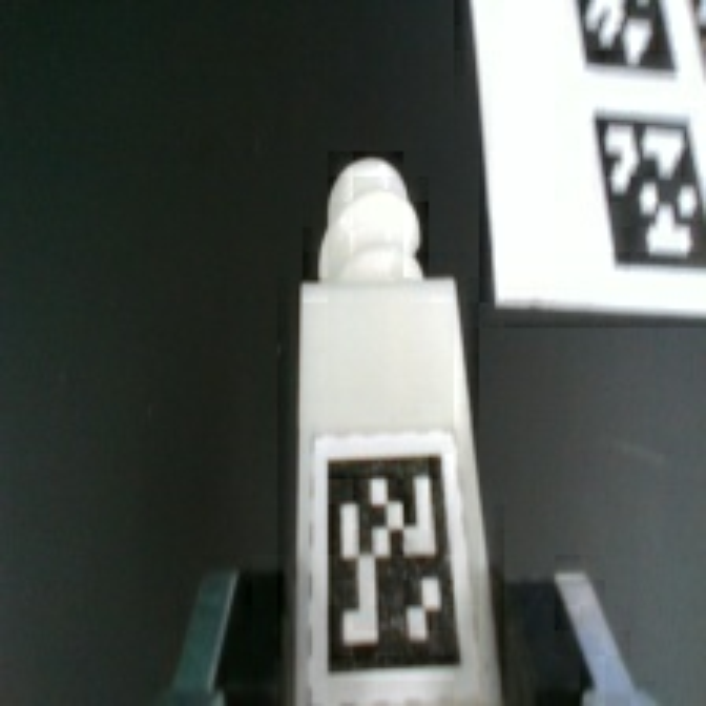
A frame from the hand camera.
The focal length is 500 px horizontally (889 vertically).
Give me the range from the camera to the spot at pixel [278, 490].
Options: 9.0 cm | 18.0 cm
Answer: 18.0 cm
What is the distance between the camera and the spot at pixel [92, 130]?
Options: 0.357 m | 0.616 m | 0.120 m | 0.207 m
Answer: 0.207 m
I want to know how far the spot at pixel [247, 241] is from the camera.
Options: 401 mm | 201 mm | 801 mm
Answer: 201 mm
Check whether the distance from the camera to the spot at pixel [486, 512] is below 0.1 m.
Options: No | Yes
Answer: No
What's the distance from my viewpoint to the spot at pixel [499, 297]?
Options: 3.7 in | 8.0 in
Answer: 8.0 in
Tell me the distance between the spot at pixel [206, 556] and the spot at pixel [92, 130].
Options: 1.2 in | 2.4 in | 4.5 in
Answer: 4.5 in
